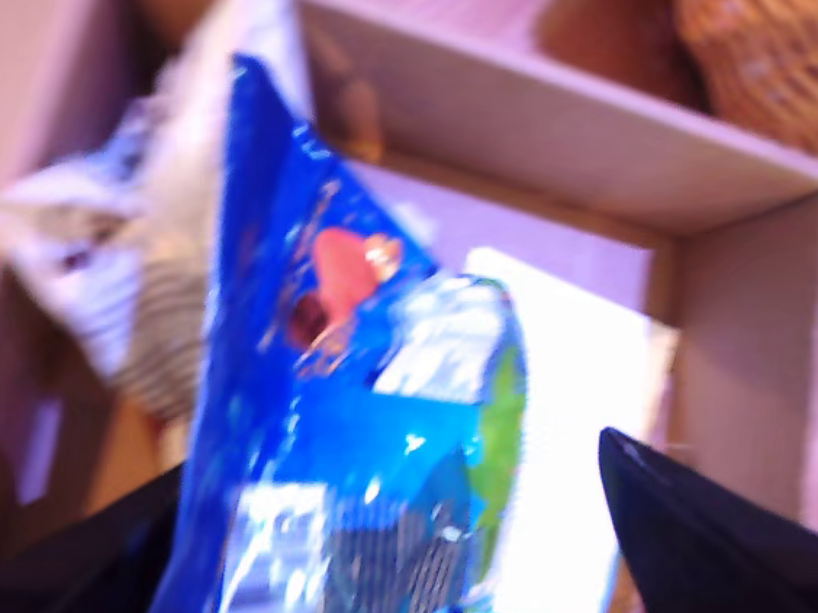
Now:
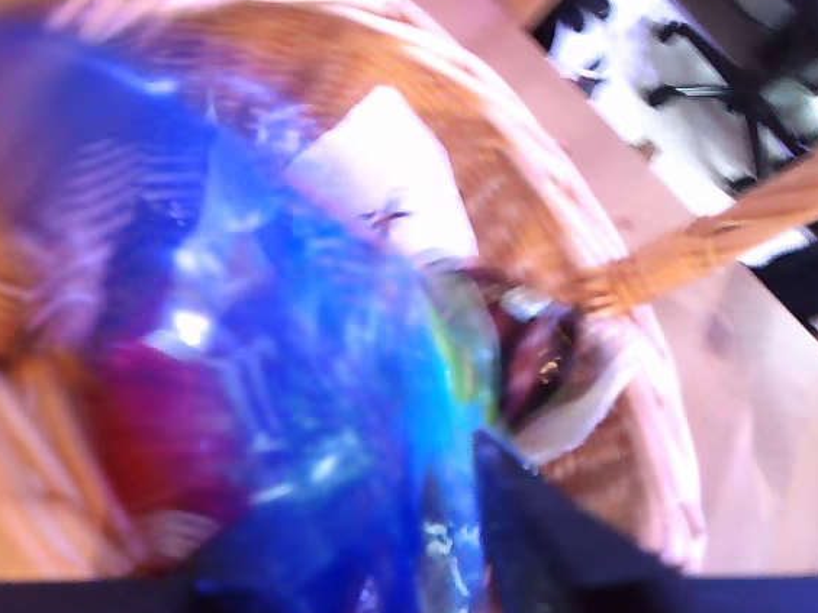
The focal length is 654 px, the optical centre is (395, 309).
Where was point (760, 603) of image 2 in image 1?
on the gripper
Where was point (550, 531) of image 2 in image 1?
on the gripper
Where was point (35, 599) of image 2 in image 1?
on the gripper
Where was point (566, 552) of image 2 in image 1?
on the gripper
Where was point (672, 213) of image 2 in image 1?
out of view
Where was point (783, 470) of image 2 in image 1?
out of view
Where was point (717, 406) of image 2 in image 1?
out of view
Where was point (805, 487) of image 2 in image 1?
out of view
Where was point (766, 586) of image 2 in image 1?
on the gripper
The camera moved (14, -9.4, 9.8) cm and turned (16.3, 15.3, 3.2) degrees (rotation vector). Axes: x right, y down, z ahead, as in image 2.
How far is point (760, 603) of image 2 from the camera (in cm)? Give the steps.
Match in image 1: it moves with the camera, so can't triangulate
Estimated depth: about 5.4 cm
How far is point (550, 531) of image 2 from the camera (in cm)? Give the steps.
Match in image 1: it moves with the camera, so can't triangulate
Estimated depth: about 8.9 cm
